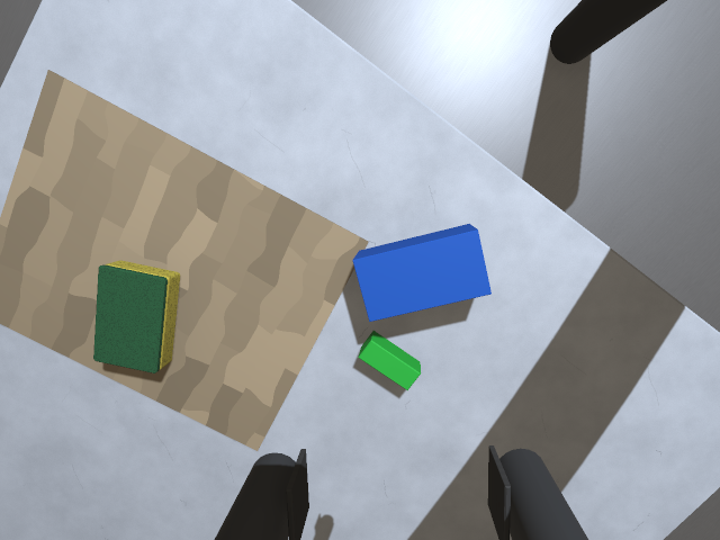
[request] The block at <422, 272> closer than 10 centimeters to the lens? True or false?
[reply] false
[request] I wonder if the point at <109, 152> is further away from the camera than the point at <99, 511>. True or false?
[reply] false
[request] Tell me the distance between the camera and the sponge at <135, 315>.
[reply] around 41.0 centimeters
